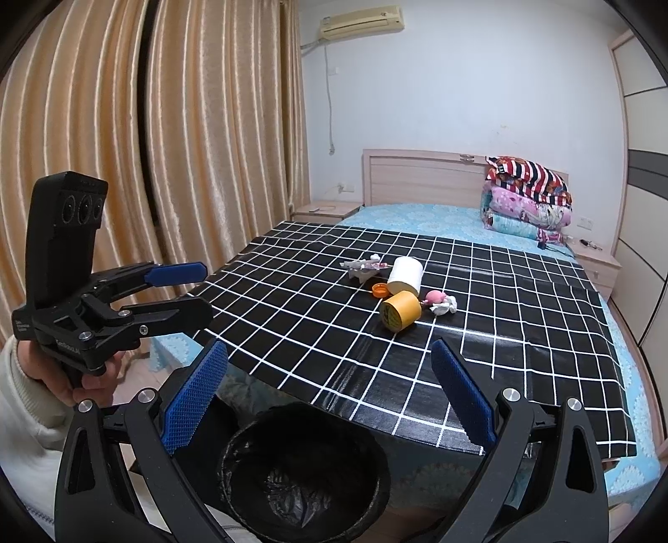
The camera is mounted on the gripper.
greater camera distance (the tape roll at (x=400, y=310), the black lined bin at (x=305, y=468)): black lined bin
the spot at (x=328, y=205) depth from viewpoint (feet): 7.6
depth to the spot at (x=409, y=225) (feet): 5.2
